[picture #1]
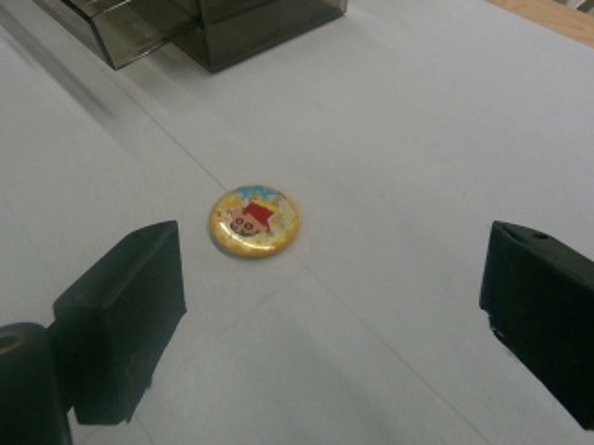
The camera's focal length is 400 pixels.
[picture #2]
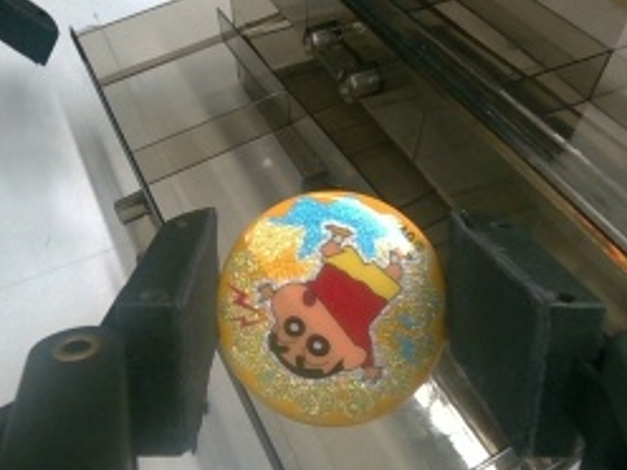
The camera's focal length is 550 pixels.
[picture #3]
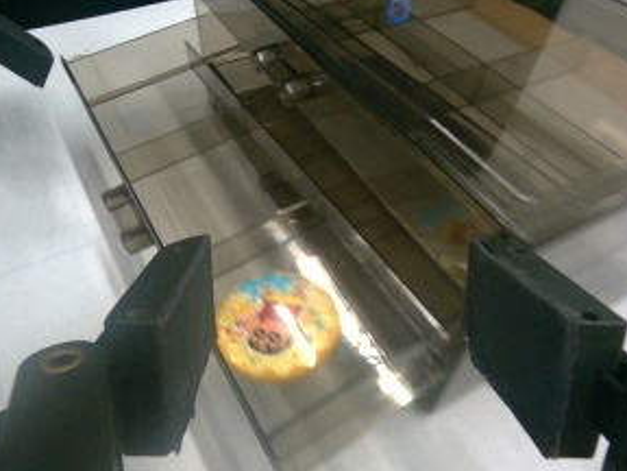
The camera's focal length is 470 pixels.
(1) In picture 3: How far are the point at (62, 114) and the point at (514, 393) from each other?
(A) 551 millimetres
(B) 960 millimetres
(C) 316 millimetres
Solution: (C) 316 millimetres
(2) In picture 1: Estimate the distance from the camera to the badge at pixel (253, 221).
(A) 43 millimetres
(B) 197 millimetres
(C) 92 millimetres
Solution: (B) 197 millimetres
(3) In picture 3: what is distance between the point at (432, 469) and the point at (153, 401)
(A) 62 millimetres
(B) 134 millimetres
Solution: (B) 134 millimetres
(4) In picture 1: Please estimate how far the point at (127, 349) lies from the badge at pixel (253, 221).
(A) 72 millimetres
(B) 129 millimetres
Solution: (B) 129 millimetres
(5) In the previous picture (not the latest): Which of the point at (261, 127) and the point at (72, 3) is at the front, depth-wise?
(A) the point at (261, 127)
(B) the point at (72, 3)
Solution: (A) the point at (261, 127)
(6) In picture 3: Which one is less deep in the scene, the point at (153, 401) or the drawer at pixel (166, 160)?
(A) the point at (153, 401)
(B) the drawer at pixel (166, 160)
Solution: (A) the point at (153, 401)
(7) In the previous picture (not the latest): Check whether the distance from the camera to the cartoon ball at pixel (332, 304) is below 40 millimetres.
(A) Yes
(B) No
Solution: (B) No
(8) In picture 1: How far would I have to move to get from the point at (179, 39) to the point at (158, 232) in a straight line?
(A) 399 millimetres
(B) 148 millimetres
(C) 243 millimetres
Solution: (C) 243 millimetres
